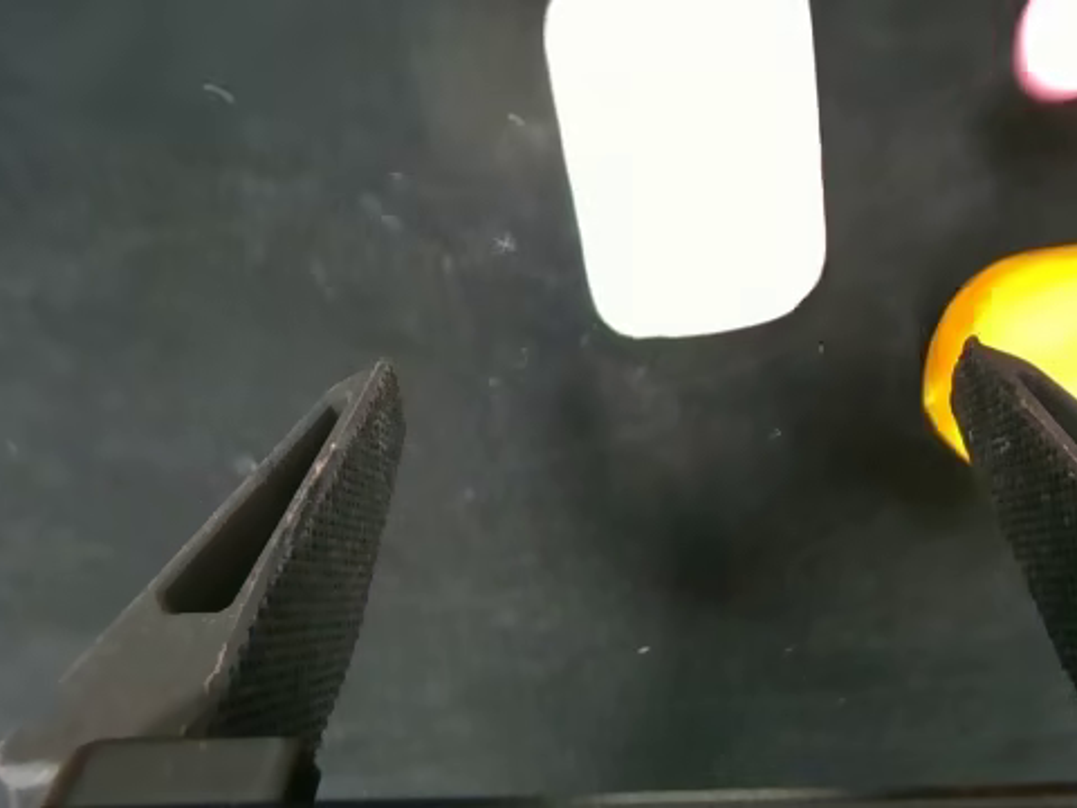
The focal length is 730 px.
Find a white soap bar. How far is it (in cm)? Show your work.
Pixel: (685, 75)
Endpoints: (568, 172), (819, 154)
Span in pixels = sqrt((819 - 568)^2 + (172 - 154)^2) = 252 px
Physical span: about 6.1 cm
Distance from the camera = focal length * physical span / span in pixels = 730 * 6.1 / 252 = 17.7 cm
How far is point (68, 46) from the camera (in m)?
0.177
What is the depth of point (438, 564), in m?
0.236
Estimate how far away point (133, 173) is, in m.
0.189
